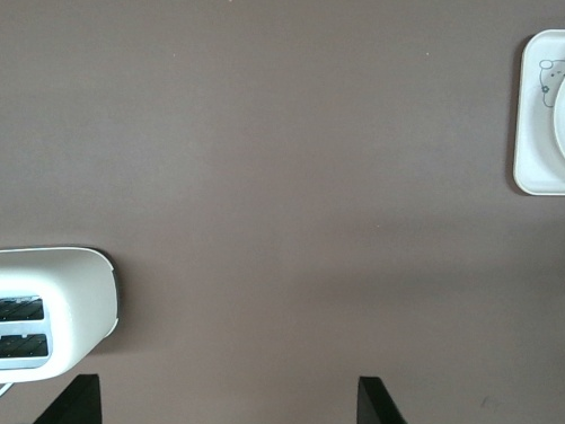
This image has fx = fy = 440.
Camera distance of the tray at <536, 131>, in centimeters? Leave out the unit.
63.3
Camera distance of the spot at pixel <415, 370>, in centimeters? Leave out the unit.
64.5
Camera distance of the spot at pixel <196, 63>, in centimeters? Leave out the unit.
60.1
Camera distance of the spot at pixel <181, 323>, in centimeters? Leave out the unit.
61.8
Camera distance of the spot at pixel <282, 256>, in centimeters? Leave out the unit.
62.3
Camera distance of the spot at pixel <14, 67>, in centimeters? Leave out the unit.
58.4
